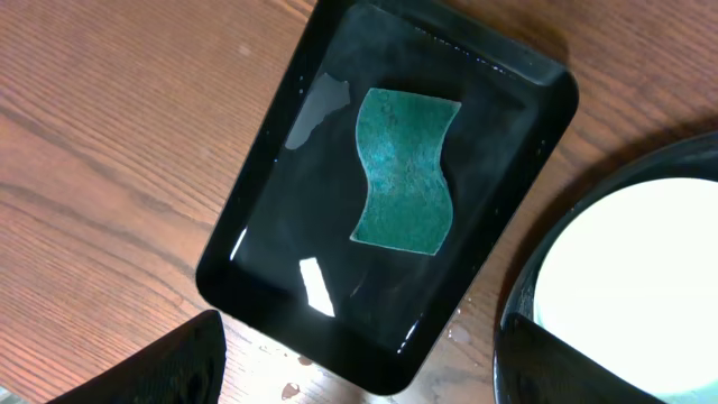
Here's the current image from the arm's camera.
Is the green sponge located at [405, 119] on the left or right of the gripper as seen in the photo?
The answer is right.
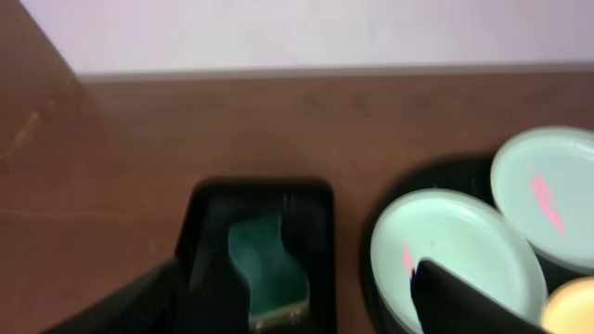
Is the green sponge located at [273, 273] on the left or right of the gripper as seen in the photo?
The answer is left.
